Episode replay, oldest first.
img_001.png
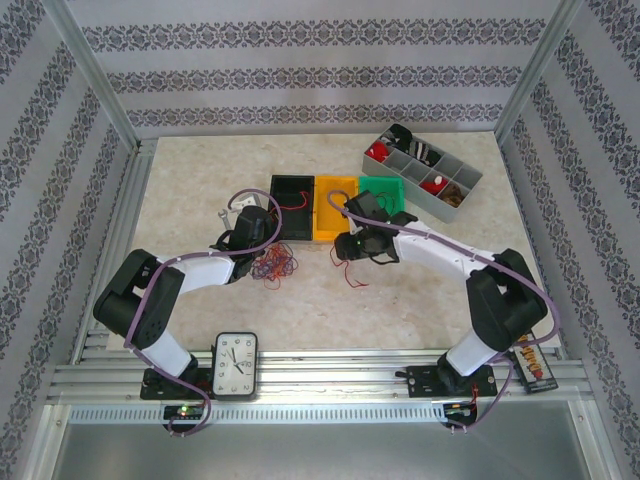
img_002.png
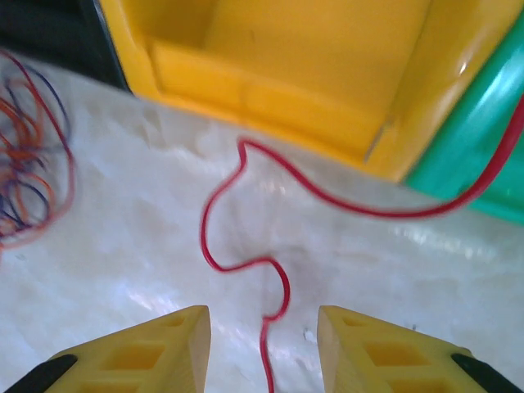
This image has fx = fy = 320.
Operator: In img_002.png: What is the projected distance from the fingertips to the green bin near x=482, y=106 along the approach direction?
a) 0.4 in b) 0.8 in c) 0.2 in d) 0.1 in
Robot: b
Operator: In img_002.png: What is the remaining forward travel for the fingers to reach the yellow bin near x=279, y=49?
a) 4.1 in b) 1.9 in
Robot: a
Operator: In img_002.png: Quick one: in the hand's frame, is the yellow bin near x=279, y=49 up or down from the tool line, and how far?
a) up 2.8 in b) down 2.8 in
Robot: a
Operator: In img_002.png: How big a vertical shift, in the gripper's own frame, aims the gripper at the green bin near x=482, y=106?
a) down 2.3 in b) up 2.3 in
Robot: b
